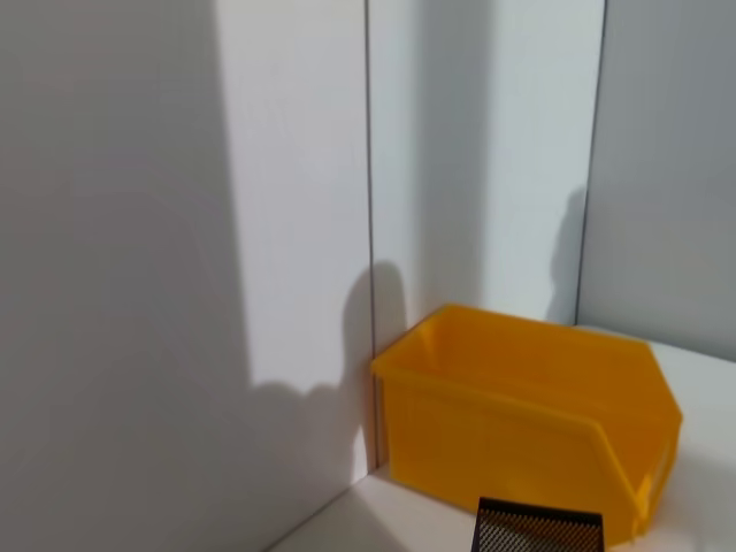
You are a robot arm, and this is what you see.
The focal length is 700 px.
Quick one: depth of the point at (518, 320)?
62.8 centimetres
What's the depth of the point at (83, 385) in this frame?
38.9 centimetres
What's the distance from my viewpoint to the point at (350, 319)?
56.0 centimetres
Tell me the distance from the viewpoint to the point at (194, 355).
44.6 centimetres
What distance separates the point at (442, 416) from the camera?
54.8 centimetres
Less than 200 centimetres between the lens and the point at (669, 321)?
yes
